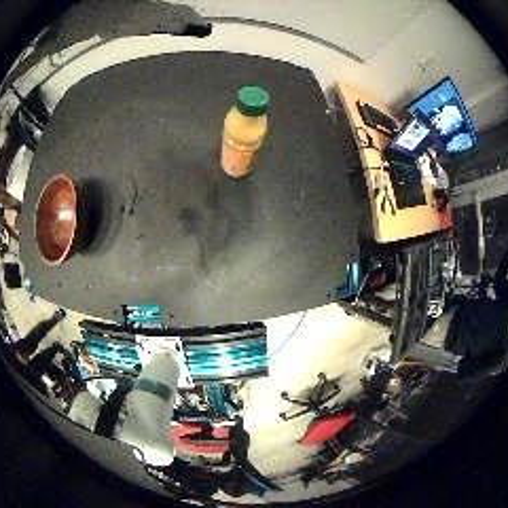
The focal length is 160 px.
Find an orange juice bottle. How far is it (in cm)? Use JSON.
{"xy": [244, 132], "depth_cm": 21.3}
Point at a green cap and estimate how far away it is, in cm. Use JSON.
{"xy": [252, 98], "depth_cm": 17.3}
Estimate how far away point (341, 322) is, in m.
1.20
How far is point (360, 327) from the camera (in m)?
1.23
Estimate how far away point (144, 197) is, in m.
0.32
